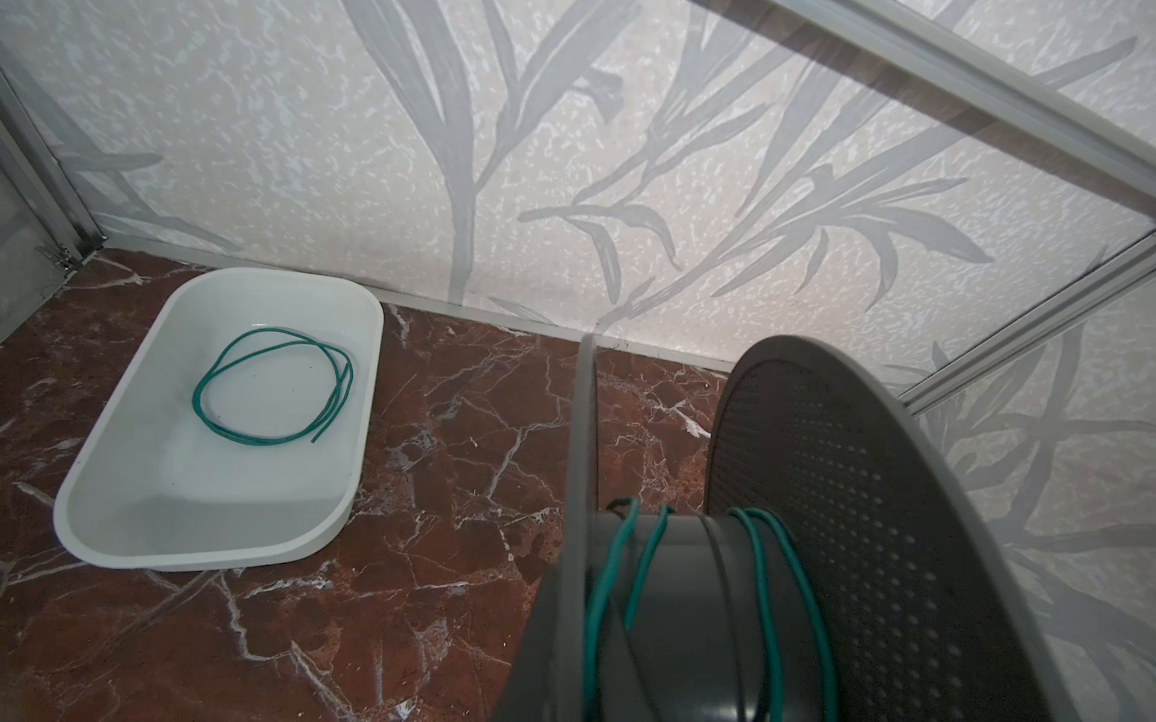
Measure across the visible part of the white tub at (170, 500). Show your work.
Real size ≈ 24.8 cm
Edge pixels: (195, 569), (241, 268)
Size in pixels = √((241 − 195)² + (569 − 268)²) = 304 px
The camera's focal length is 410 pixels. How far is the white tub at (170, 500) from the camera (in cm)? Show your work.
Distance from the camera = focal length × real size ÷ size in pixels = 410 × 24.8 ÷ 304 = 33.4 cm
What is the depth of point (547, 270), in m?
0.516
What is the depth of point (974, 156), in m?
0.431
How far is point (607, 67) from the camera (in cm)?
35.8
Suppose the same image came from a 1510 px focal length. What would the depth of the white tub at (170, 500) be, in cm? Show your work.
Distance from the camera = focal length × real size ÷ size in pixels = 1510 × 24.8 ÷ 304 = 123.2 cm
